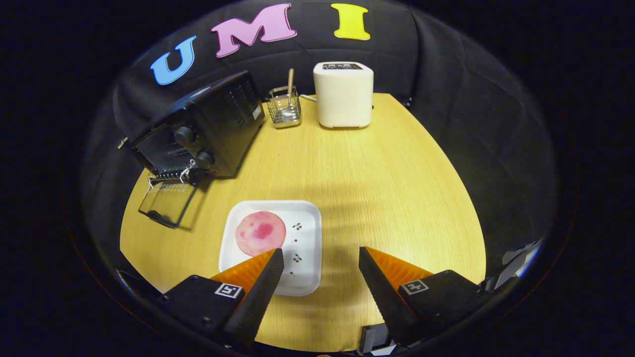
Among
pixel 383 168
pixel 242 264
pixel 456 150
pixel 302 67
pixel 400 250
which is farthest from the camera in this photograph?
pixel 456 150

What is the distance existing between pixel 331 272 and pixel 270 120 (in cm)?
46.6

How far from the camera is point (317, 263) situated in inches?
7.64

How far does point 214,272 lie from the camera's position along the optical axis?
0.612ft

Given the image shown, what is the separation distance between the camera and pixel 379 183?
26.6 centimetres

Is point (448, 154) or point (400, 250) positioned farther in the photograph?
point (448, 154)

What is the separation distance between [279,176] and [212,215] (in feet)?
0.531

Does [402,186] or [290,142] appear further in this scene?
[290,142]

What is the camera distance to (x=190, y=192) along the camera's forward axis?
0.293m

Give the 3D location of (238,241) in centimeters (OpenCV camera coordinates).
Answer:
(-13.3, 10.4, 22.4)

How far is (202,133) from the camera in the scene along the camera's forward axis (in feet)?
0.641

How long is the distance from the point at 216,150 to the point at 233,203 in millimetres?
114

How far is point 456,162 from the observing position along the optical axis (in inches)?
25.60

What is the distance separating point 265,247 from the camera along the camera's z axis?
217 millimetres

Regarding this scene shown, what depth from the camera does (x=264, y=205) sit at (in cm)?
25.4

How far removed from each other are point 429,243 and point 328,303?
0.575 ft

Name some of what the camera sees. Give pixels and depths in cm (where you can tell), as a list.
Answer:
- black toaster oven (208,129): 20.3 cm
- table (387,188): 25.8 cm
- small wire basket (284,106)
- white square plate (302,258): 20.3 cm
- white box-shaped appliance (343,94): 28.0 cm

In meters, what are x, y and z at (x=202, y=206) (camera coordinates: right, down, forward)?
(-0.247, 0.050, 0.270)
